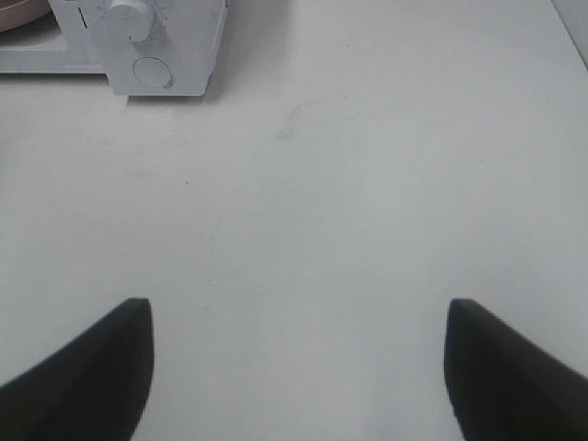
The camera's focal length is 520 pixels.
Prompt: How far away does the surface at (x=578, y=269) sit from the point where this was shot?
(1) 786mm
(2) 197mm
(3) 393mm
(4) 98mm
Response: 3

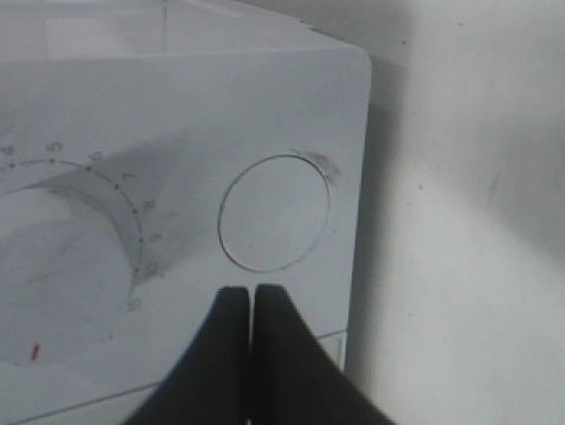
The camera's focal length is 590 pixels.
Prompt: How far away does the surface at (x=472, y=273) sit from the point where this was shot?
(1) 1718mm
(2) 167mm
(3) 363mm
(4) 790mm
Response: 2

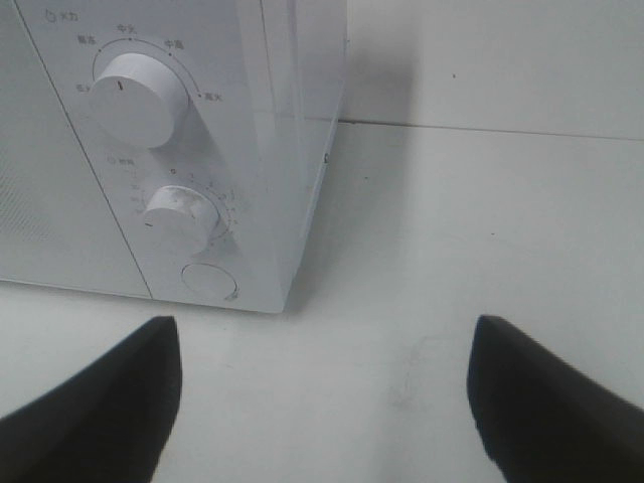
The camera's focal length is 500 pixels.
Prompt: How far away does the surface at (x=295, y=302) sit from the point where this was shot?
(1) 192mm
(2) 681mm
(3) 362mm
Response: 3

